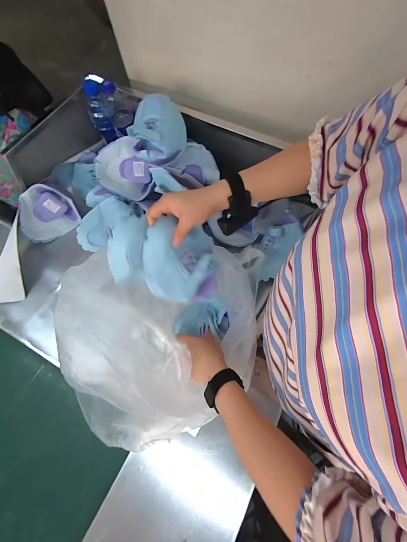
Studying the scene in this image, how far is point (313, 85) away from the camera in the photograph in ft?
1.486

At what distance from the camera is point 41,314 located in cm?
61.2

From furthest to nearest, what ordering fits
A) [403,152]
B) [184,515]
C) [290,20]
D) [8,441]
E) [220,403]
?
[8,441] > [184,515] > [290,20] > [220,403] > [403,152]

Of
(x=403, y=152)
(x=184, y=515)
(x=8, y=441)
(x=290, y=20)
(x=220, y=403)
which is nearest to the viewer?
(x=403, y=152)

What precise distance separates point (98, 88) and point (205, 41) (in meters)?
0.283

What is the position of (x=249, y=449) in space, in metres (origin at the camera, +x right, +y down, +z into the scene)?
(0.057, 0.221, 0.299)

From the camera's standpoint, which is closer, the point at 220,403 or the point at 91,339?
the point at 220,403

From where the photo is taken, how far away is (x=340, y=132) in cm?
31.3

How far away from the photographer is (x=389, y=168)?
0.193 metres

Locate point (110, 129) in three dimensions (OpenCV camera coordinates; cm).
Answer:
(-27.2, -41.5, 68.7)

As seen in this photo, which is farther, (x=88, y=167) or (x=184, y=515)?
(x=88, y=167)

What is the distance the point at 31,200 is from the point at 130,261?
438 mm

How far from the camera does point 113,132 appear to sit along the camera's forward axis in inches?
27.54

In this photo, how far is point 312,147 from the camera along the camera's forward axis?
13.34 inches

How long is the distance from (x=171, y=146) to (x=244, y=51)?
241 millimetres

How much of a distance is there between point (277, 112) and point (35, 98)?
0.629 metres

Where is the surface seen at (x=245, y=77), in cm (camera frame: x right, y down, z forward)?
(9.3, -43.1, 52.1)

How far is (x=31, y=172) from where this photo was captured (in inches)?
23.26

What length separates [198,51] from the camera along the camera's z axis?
20.61 inches

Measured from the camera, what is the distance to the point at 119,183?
1.975ft

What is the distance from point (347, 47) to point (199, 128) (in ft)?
1.038

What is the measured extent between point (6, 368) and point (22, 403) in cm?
9.6

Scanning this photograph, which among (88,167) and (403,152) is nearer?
(403,152)
